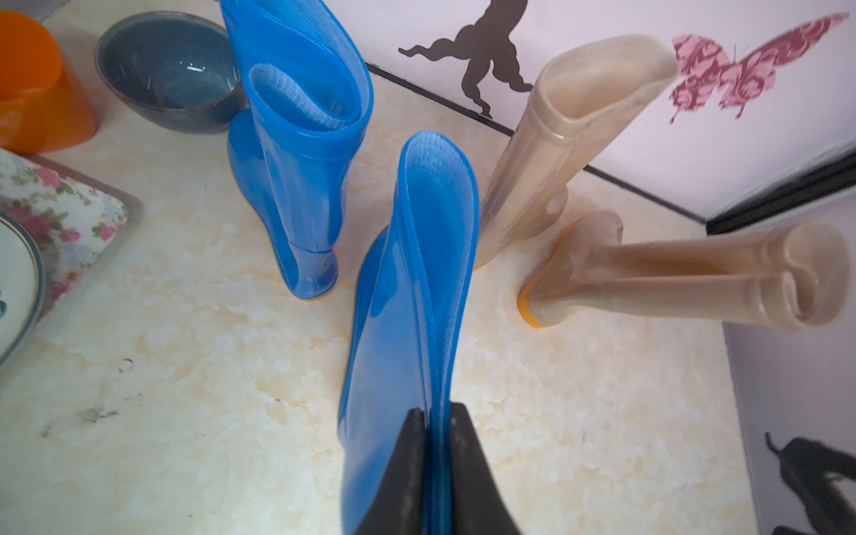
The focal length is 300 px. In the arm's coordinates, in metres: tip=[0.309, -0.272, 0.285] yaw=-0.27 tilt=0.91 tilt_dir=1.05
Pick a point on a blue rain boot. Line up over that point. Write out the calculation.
Blue rain boot: pixel (295, 138)
Where the gripper would land: (431, 425)
Error right in the image: about -0.056 m
Error up in the image: about 0.098 m
Image right, in the arm's axes = (cos(yaw), sin(yaw)) = (cos(-0.27), sin(-0.27)) = (0.964, -0.267)
Image up, in the arm's axes = (-sin(yaw), cos(yaw)) = (0.267, 0.964)
Move = error right * image right + error up * image up = -0.056 * (0.964, -0.267) + 0.098 * (0.267, 0.964) = (-0.028, 0.109) m
Goal = tip + move = (0.309, -0.272) + (-0.028, 0.109) = (0.281, -0.163) m
Distance to move = sqrt((-0.028)^2 + 0.109^2) = 0.113 m
Lined up before moving (within 0.02 m)? 0.113 >= 0.02, so no
